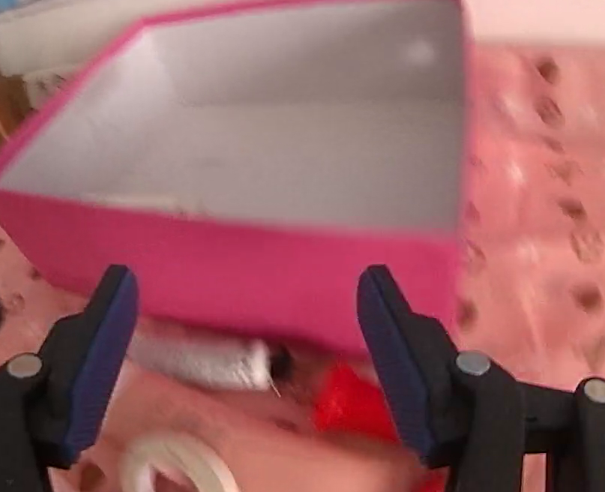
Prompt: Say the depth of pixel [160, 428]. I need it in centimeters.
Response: I'd estimate 20.3 centimeters.

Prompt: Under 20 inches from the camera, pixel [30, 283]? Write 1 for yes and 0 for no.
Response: 1

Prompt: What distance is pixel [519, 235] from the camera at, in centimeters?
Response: That's 26.9 centimeters.

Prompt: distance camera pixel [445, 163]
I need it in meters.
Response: I'd say 0.320 meters.

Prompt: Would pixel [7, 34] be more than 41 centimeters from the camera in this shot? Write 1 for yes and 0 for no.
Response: 1

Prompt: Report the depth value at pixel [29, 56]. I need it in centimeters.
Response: The depth is 53.8 centimeters.

